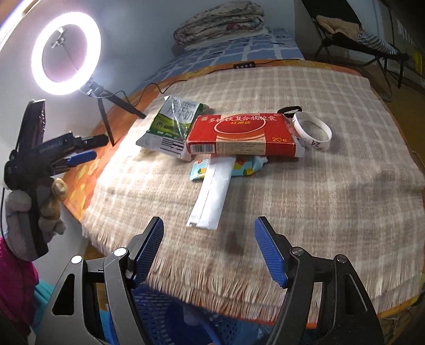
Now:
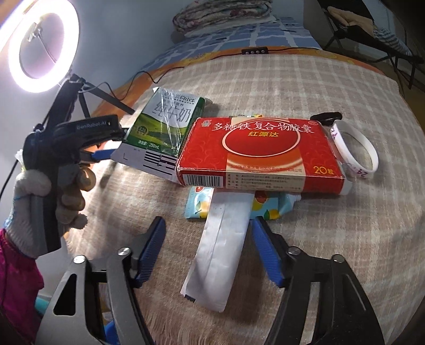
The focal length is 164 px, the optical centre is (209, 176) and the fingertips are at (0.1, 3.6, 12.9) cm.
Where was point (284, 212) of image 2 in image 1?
[256, 169]
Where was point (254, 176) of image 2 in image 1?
[233, 143]
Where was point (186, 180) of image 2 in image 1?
[192, 149]
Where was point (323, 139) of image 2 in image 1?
[282, 123]
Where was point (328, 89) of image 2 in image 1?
[298, 92]
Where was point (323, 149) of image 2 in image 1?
[281, 128]
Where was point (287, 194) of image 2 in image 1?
[256, 157]
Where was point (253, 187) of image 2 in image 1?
[232, 151]
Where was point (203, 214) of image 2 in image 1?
[203, 176]
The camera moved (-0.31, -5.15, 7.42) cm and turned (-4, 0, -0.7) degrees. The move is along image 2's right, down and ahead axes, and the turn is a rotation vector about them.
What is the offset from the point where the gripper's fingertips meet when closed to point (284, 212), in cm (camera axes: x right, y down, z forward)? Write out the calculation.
In image 1: (256, 169)
Lens distortion: too large to triangulate
Depth by eye ≈ 12.2 cm
Right of the camera ≈ 6.2 cm
Down from the camera ≈ 3.0 cm
Offset = (right, down, depth) - fingertips = (6.2, 3.0, 12.2) - (0.1, 3.6, 12.9) = (6.1, -0.6, -0.7) cm
Is that point where the fingertips would close? no
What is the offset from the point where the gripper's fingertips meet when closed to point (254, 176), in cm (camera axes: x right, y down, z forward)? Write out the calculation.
In image 1: (233, 143)
Lens distortion: small
Without the rotation = (233, 143) rotated by (4, 0, 0.7) degrees = (234, 131)
Disparity in y = 131 - 176 = -45 px
Pixels from centre = 131 - 176 = -45 px
Depth = (focal length × move down - pixels from centre × move ahead) / disparity = (164 × (-5.15) - (-45) × 7.42) / (-45) = (-844.6 - (-333.9)) / (-45) = -510.7 / (-45) = 11.3 cm
Right of the camera = (x - centre x) × depth / focal length = (254 - 209) × 11.3 / 164 = 3.1 cm
Down from the camera = (y - centre y) × depth / focal length = (176 - 176) × 11.3 / 164 = 0.0 cm
Offset = (right, down, depth) - fingertips = (3.1, 0.0, 11.3) - (0.1, 3.6, 12.9) = (3.0, -3.6, -1.6) cm
Is that point where the fingertips would close? no
